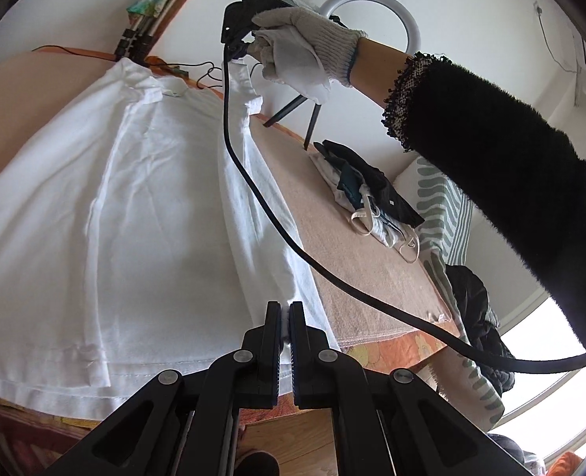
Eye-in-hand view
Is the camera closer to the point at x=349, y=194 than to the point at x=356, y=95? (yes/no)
Yes.
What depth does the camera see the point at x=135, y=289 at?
It's roughly 10.8 cm from the lens.
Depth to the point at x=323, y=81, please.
Close to 20.0 cm.
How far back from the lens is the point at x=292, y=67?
The point at x=292, y=67 sits about 20.1 cm away.
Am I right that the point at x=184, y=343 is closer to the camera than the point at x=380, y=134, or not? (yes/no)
Yes.
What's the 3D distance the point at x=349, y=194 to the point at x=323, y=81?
Close to 22.3 cm.
